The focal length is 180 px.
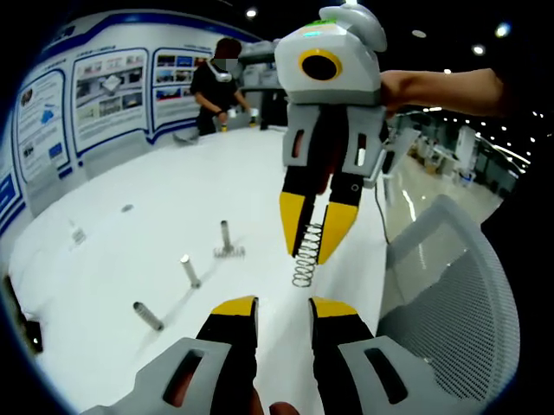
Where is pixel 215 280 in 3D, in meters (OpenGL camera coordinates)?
(-0.095, -0.101, -0.245)

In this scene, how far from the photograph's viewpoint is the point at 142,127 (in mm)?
1515

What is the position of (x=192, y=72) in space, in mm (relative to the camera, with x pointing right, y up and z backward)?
(-1173, 1880, -1728)

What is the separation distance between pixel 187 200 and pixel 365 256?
0.425 metres

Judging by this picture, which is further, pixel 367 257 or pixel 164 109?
pixel 164 109

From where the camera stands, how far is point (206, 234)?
32.7 cm

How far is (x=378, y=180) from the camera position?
2.116 ft

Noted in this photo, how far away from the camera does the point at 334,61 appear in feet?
0.258

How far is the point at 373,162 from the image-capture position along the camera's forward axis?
0.112 m

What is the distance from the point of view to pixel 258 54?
1860 millimetres

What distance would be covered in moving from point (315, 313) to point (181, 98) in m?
2.647

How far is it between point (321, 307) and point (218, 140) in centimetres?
113.9

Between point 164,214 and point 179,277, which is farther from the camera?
point 164,214

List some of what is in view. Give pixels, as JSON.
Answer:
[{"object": "coil", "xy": [305, 256]}, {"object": "mesh chair", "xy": [441, 285]}]

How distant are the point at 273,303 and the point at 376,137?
0.730 ft

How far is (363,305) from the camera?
0.718 feet

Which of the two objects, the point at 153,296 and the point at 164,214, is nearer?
the point at 153,296

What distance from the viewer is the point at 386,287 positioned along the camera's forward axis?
0.271 metres
